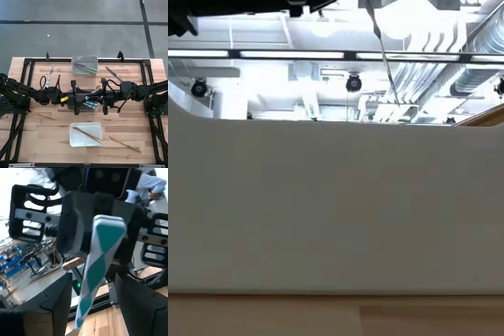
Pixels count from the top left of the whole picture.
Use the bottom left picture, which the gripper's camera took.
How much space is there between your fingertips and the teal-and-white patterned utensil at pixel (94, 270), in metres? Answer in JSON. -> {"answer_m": 0.032}
